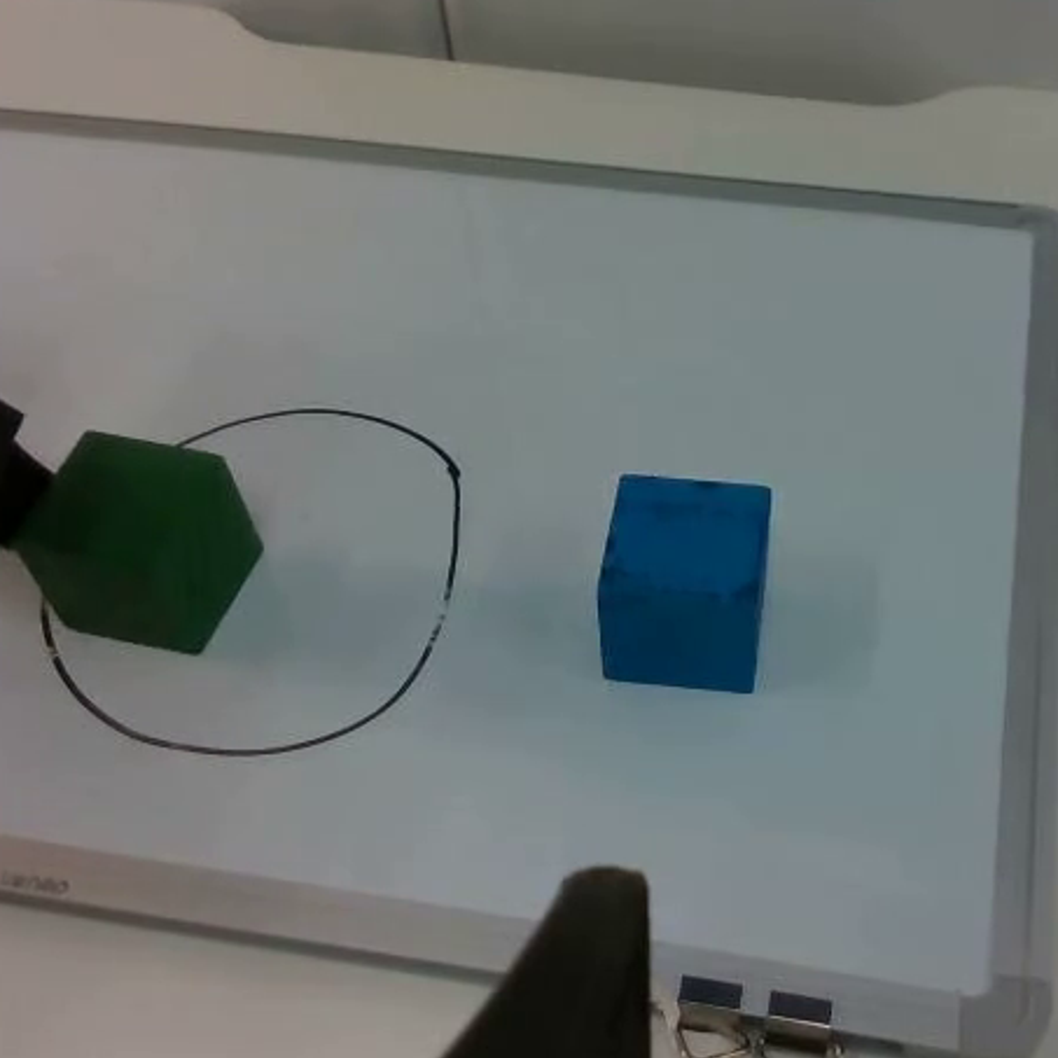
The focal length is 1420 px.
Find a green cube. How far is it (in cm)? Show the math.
Location: (143, 545)
Edges: (87, 634), (197, 452)
Size in pixels = √((197 − 87)² + (634 − 452)²) = 213 px
Real size ≈ 7.3 cm
Distance from the camera = focal length × real size ÷ size in pixels = 1420 × 7.3 ÷ 213 = 48.7 cm
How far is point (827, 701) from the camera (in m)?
0.468
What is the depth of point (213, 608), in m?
0.481
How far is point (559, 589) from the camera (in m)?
0.500
